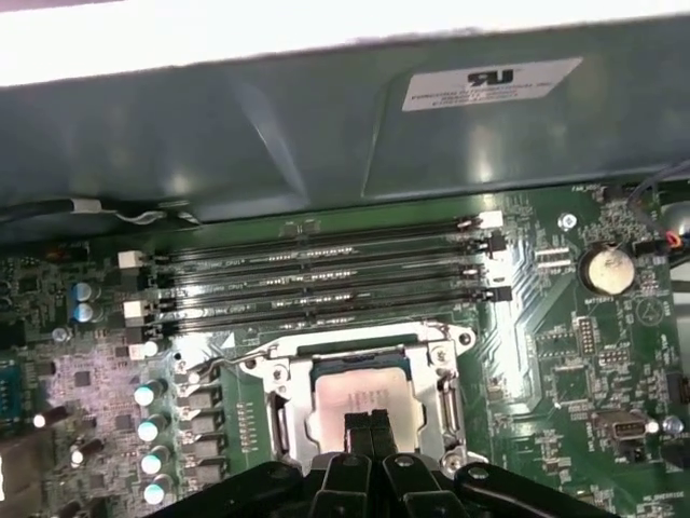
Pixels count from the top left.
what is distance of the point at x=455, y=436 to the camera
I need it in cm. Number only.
18
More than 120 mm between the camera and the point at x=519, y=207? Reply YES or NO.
YES
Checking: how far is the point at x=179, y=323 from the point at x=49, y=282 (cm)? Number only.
6
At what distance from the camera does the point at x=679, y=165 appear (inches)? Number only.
6
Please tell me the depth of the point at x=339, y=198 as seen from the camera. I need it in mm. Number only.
170
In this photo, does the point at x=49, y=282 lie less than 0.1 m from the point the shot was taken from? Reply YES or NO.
NO
